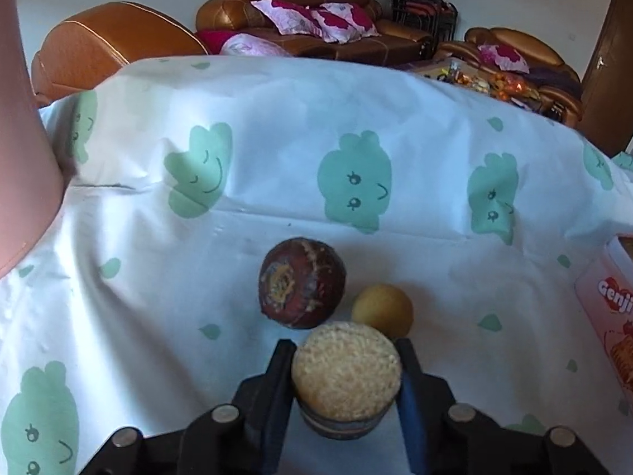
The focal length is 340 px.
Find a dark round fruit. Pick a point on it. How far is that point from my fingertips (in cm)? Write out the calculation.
Where the fingertips would meet: at (342, 352), depth ≈ 13.1 cm
Dark round fruit: at (301, 272), depth ≈ 12.5 cm
Ahead = object depth - fingertip depth = 12.5 - 13.1 = -0.6 cm
Right of the fingertips ≈ -1.5 cm
Down from the fingertips ≈ -3.1 cm
Distance = √(ahead² + right² + down²) = √((-0.6)² + (-1.5)² + (-3.1)²) = 3.5 cm
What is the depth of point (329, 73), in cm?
20.1
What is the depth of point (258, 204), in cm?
19.2
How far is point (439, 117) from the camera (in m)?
0.20
